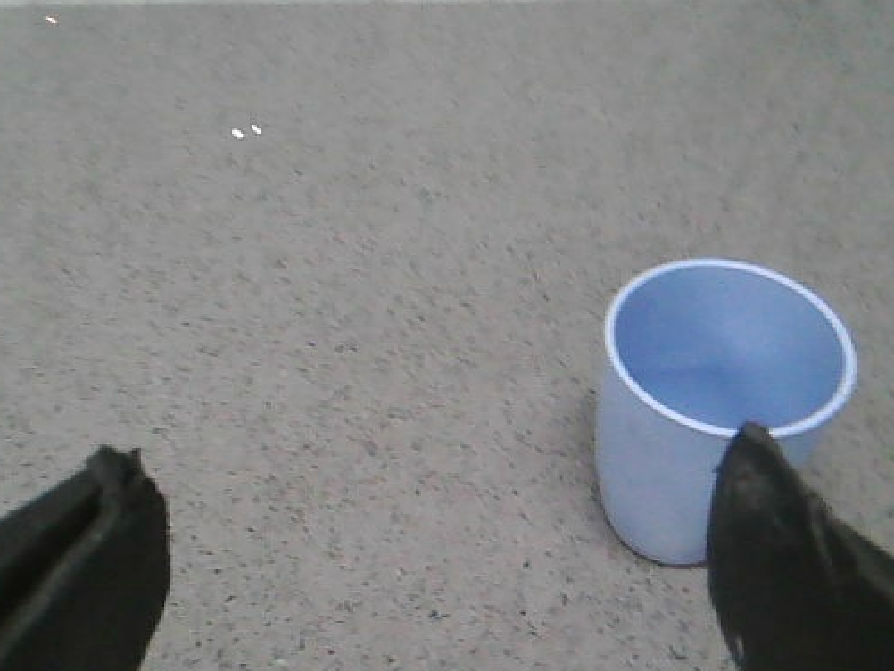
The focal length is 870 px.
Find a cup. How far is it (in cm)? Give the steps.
Pixel: (720, 343)
Endpoints: (600, 488), (801, 286)
Size in the image = √((801 − 600)² + (488 − 286)²) = 285 px
Real size ≈ 10.4 cm
Depth = focal length × real size ÷ size in the image = 870 × 10.4 ÷ 285 = 31.7 cm
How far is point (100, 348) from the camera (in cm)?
42.8
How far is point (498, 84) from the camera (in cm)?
59.5
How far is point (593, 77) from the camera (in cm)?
60.1
